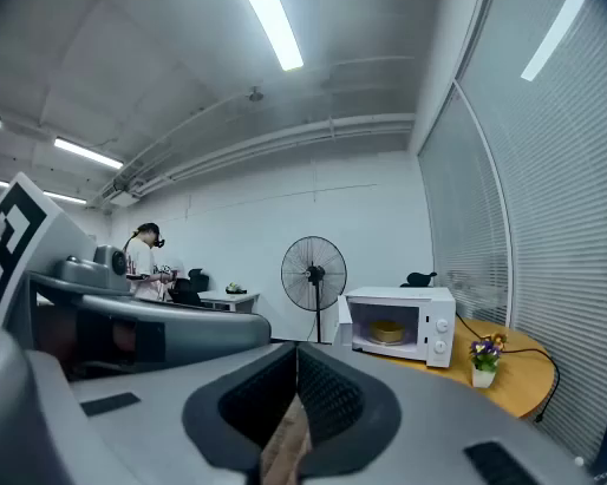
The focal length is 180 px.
nearer to lens (the open microwave @ <438, 323> / pixel <417, 162>): the open microwave @ <438, 323>
pixel <353, 128> compared to pixel <441, 163>, nearer: pixel <441, 163>
pixel <360, 198> distance to camera: 7 feet
depth to pixel <387, 94>: 6 feet
Distance (pixel <284, 234>, pixel <417, 162>): 6 feet
pixel <284, 234> observed depth: 8 feet
pixel <250, 220> distance from lens: 8 feet
dist pixel <441, 163> to the open microwave @ <438, 323>: 5 feet
